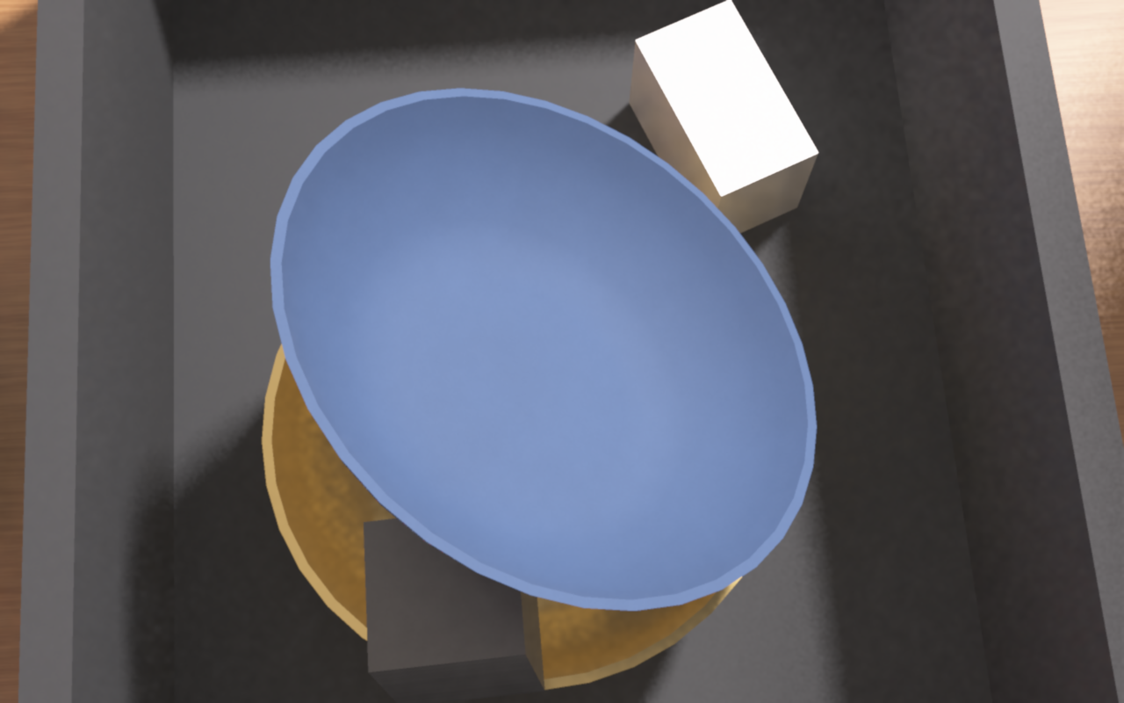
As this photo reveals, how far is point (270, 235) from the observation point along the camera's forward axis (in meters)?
0.57

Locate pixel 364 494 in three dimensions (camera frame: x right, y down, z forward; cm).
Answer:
(-6.7, 4.8, 53.0)

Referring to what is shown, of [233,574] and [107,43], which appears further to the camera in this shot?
[233,574]

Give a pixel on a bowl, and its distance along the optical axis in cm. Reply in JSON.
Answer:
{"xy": [543, 349], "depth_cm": 47.2}

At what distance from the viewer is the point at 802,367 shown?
473mm

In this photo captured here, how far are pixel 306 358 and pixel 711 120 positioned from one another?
0.629 ft

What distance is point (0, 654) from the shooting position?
0.53 metres

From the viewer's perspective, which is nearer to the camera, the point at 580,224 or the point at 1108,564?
the point at 1108,564

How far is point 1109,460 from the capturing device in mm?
430

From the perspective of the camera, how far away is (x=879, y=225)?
576 millimetres

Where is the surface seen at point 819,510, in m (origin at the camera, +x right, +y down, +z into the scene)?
(0.089, 0.055, 0.544)

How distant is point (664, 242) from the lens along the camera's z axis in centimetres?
49.5

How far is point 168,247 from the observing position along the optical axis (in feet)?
1.84

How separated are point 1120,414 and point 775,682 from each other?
0.16m

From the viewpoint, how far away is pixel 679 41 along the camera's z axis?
1.786ft

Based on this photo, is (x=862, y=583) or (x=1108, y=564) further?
(x=862, y=583)

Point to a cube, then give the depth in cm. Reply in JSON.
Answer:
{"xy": [443, 624], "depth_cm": 42.9}

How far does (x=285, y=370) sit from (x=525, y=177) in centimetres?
9.9

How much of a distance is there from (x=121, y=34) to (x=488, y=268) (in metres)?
0.15
